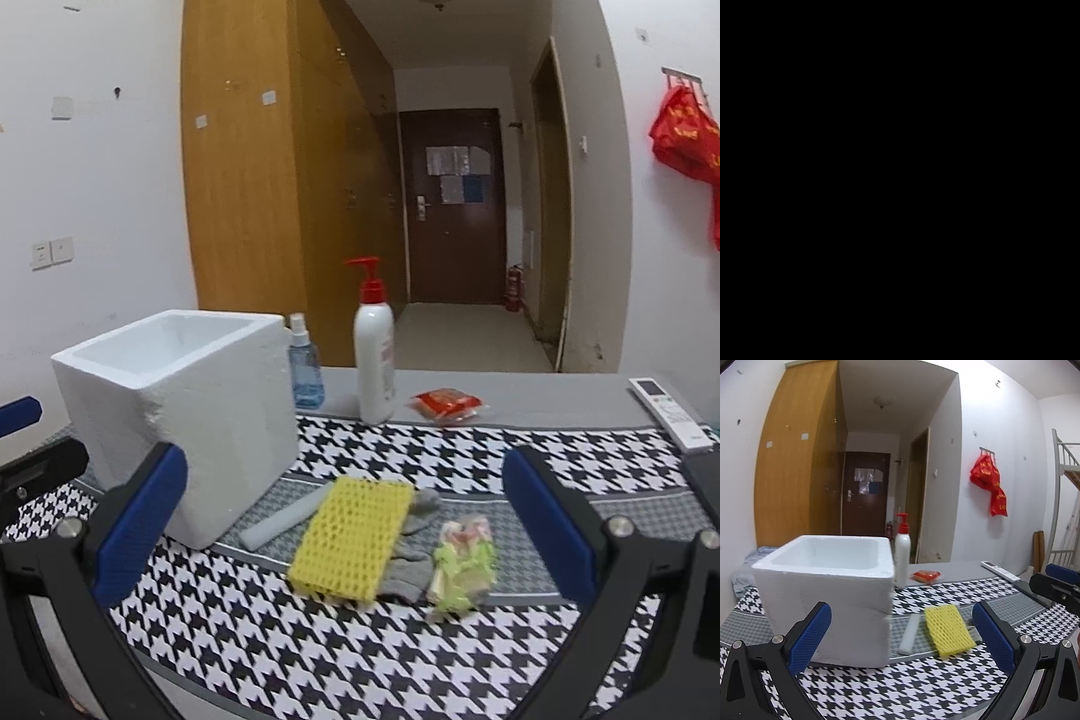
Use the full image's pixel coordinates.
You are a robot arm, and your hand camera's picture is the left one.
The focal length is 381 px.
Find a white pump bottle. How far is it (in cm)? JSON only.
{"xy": [375, 361], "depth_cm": 43.0}
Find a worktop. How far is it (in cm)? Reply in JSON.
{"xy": [467, 453], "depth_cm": 38.1}
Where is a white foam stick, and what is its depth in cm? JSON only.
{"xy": [289, 514], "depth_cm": 30.4}
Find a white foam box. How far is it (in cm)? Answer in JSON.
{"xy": [185, 411], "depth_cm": 25.1}
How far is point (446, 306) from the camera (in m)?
3.78
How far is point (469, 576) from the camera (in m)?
0.20
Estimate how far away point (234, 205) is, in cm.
153.3
